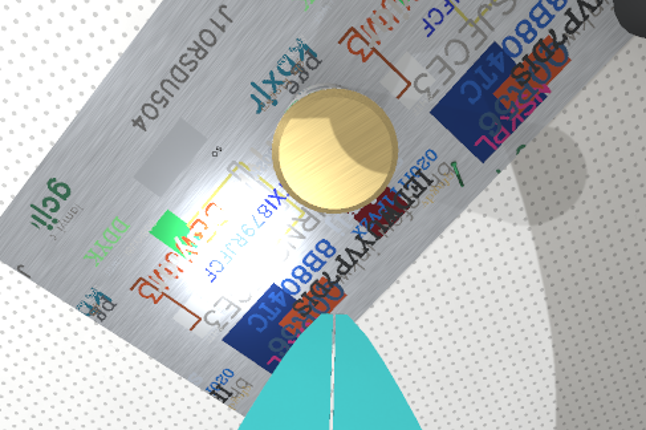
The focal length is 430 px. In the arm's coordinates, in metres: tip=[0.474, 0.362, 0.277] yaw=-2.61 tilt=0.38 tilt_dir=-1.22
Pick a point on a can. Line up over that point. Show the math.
Can: pixel (334, 149)
Spot straight below the gripper: (318, 168)
Error right in the picture ≈ 0.005 m
Error up in the picture ≈ 0.038 m
Picture right, in the arm's axes = (cos(yaw), sin(yaw)) = (cos(-2.61), sin(-2.61)) = (-0.862, -0.507)
Picture up, in the arm's axes = (-sin(yaw), cos(yaw)) = (0.507, -0.862)
Move = error right × picture right + error up × picture up = 0.005 × (-0.862, -0.507) + 0.038 × (0.507, -0.862) = (0.015, -0.035) m
Target = tip + move = (0.474, 0.362) + (0.015, -0.035) = (0.489, 0.327) m
Distance to move = √(0.015² + (-0.035)²) = 0.038 m
Lined up to begin with (within 0.02 m)? 0.038 ≥ 0.02, so no
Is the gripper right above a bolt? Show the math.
Bolt: pixel (456, 173)
Spot straight below the gripper: (318, 168)
Error right in the picture ≈ 0.113 m
Error up in the picture ≈ -0.001 m
Picture right, in the arm's axes = (cos(yaw), sin(yaw)) = (cos(-2.61), sin(-2.61)) = (-0.862, -0.507)
Picture up, in the arm's axes = (-sin(yaw), cos(yaw)) = (0.507, -0.862)
Move = error right × picture right + error up × picture up = 0.113 × (-0.862, -0.507) + (-0.001) × (0.507, -0.862) = (-0.098, -0.056) m
Target = tip + move = (0.474, 0.362) + (-0.098, -0.056) = (0.376, 0.306) m
Distance to move = √((-0.098)² + (-0.056)²) = 0.113 m
Lined up (within 0.02 m)? 0.113 ≥ 0.02, so no
